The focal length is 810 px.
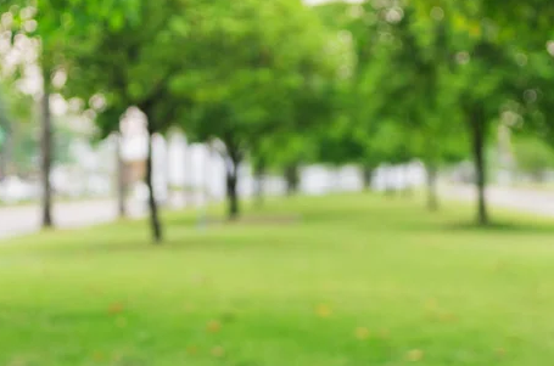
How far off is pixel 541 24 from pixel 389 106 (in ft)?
57.2

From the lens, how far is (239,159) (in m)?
33.0

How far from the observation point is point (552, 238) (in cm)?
1979

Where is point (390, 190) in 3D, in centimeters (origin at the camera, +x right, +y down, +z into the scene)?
(853, 55, 6056)

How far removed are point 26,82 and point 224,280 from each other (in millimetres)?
8044

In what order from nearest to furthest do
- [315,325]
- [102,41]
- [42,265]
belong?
[315,325], [42,265], [102,41]

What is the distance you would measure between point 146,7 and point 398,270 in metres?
7.24

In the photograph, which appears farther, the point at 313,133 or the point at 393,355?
the point at 313,133

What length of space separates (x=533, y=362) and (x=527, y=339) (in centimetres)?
87

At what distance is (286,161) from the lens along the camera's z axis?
172 ft

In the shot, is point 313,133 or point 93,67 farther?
point 313,133

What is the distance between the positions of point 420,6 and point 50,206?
834 inches

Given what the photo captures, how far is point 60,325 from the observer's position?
25.1 feet

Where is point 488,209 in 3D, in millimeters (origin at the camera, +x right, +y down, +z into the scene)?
(9718, 1228, 36707)

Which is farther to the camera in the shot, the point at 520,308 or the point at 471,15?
the point at 520,308

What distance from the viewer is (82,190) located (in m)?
73.6

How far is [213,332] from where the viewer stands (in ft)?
23.8

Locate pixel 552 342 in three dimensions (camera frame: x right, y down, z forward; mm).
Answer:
(2332, 1352, 6753)

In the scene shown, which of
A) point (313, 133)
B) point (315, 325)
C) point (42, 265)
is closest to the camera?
point (315, 325)

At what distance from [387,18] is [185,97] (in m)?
6.65

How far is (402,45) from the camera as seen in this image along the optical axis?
2026 centimetres

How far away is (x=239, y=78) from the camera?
17.9 m

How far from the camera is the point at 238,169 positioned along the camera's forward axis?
3322 centimetres
